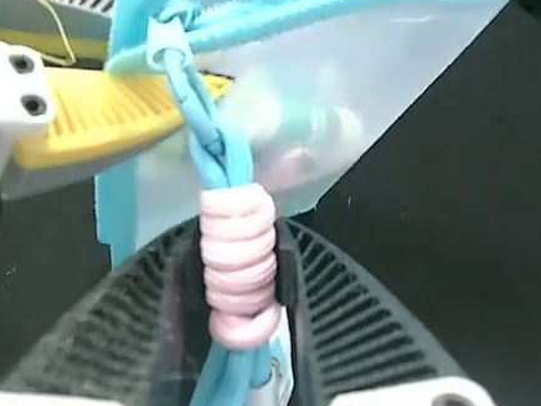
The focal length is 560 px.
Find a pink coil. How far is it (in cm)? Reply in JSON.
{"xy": [241, 262], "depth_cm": 12.0}
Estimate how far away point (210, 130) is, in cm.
12.9
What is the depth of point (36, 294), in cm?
27.7
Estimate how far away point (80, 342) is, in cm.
9.1
